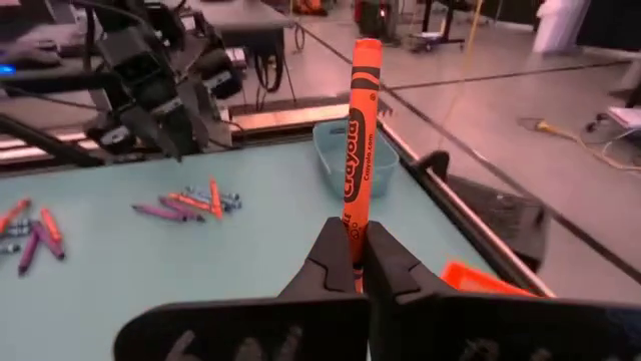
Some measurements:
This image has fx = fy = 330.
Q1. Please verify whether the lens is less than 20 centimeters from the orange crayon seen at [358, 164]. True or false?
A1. True

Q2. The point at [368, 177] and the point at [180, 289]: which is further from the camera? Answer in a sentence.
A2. When the point at [368, 177] and the point at [180, 289] are compared by camera distance, the farther is the point at [180, 289].

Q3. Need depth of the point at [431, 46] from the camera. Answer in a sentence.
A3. The point at [431, 46] appears at a camera distance of 488.4 centimeters.

